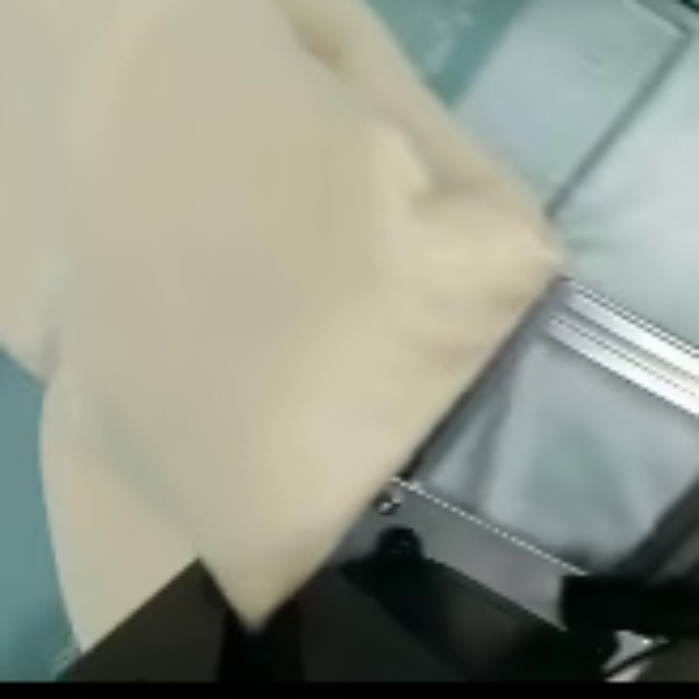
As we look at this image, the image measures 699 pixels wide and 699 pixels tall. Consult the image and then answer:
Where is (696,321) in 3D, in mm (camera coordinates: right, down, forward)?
(144, -11, 427)

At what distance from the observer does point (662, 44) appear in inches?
15.38

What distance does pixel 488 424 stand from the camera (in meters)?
0.445

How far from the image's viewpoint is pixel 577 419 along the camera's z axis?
444 mm

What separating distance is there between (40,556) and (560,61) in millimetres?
326

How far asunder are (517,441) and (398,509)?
63 mm

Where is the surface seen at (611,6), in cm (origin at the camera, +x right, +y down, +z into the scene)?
(9.8, -12.9, 38.6)

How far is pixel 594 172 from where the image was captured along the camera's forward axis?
40.6 cm

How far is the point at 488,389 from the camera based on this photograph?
43.9 cm

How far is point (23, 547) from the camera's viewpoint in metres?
0.468

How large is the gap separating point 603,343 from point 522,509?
8.7 cm

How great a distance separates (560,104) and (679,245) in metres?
0.077

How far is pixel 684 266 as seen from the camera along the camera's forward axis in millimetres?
419

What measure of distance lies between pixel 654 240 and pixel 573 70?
0.253 ft

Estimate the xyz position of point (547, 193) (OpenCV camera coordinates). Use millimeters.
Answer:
(79, -63, 408)

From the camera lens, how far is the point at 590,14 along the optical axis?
1.269 feet

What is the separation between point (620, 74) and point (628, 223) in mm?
59

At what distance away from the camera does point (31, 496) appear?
0.458 m
